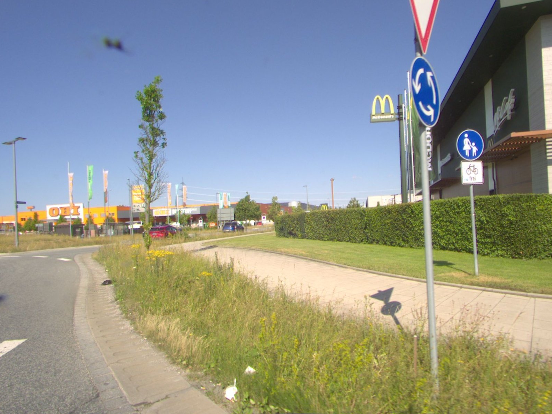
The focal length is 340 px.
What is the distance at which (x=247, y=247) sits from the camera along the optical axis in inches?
594

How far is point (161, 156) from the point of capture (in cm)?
1218

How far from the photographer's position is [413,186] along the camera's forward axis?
2453 centimetres

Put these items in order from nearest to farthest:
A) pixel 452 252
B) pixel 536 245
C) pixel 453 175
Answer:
1. pixel 536 245
2. pixel 452 252
3. pixel 453 175

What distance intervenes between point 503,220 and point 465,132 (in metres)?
3.92

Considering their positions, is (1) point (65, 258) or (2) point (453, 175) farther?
(2) point (453, 175)

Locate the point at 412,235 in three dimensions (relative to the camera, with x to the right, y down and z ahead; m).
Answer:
(5.05, 1.00, 12.24)

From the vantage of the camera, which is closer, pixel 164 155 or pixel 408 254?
pixel 408 254

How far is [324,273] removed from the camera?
8.26 metres

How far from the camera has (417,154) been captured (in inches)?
835

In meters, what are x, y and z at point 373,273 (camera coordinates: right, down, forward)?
(2.26, 1.48, 7.70)

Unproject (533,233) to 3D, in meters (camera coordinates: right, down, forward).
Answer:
(6.79, 0.66, 8.52)

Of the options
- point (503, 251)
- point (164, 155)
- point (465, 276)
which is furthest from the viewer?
point (164, 155)

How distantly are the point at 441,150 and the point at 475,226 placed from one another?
29859mm

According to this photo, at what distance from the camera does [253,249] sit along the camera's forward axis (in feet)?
47.5

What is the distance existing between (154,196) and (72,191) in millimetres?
37174

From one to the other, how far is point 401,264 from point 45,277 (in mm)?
9368

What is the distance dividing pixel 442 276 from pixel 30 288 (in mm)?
8923

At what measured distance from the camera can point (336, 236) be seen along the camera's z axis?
1696cm

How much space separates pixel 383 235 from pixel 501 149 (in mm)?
7294

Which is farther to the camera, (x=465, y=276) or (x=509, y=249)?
(x=509, y=249)

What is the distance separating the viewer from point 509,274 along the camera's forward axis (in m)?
6.97

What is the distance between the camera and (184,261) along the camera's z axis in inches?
380
